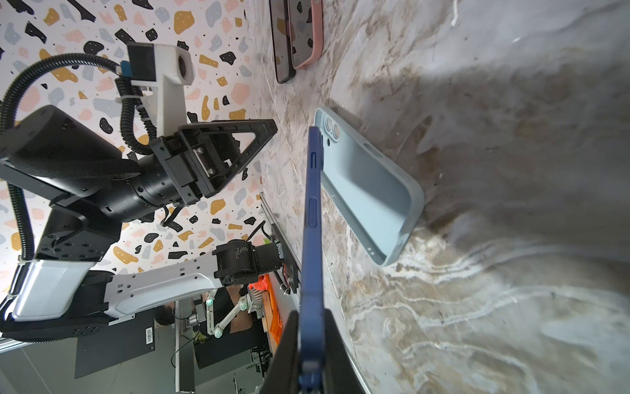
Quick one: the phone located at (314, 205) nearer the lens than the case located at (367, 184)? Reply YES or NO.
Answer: YES
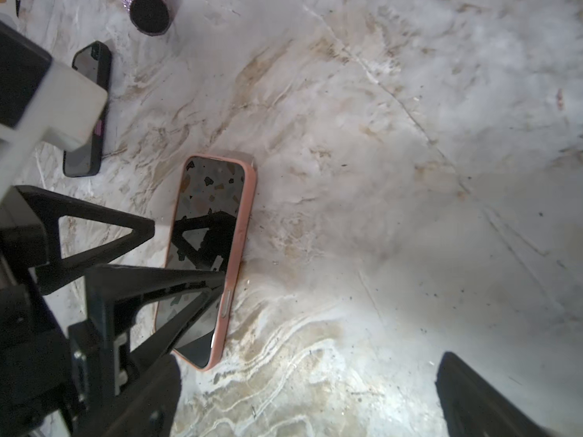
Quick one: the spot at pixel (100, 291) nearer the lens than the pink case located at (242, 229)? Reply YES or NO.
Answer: YES
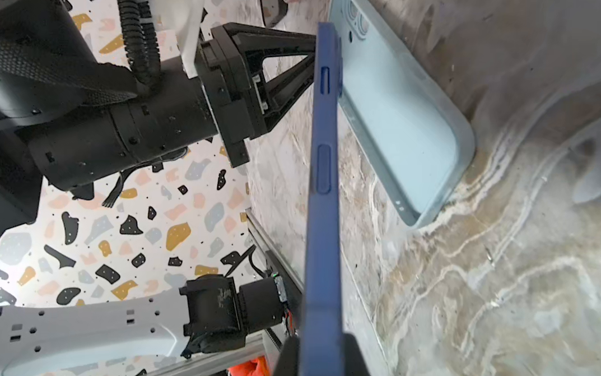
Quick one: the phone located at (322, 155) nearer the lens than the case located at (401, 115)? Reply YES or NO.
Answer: YES
